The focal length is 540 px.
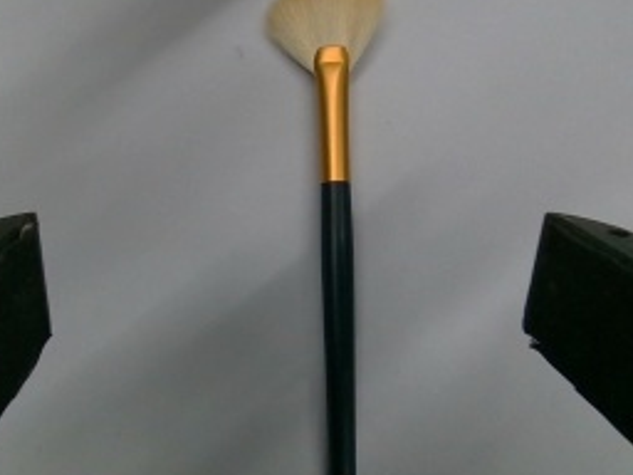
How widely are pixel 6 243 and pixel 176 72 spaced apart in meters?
0.071

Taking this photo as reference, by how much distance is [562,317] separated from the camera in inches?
3.60

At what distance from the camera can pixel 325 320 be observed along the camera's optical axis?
133 mm

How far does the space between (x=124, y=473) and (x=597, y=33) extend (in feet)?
0.535

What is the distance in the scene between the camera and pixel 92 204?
128 millimetres

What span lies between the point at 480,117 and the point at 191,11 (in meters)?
0.079

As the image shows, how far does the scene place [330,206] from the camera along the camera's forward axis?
0.133 meters

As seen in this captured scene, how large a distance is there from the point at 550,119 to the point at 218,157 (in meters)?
0.085

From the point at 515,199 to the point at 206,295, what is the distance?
0.266 feet

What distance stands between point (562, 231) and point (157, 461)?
0.101 metres

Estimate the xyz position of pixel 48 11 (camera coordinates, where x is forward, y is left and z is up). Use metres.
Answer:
(0.131, 0.069, 0.059)

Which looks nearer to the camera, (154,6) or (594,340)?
(594,340)

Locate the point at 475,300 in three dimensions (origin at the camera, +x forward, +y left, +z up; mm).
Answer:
(138, -39, -16)

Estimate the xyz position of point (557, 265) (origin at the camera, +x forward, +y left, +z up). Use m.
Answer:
(0.092, -0.039, -0.005)

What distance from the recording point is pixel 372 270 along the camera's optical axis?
5.34 inches

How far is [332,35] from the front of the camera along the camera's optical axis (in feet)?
0.450

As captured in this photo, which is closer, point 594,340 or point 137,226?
point 594,340

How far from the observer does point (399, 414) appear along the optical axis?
133 millimetres

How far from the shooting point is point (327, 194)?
0.134m

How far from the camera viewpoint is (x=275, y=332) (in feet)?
0.431

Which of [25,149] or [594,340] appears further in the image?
[25,149]
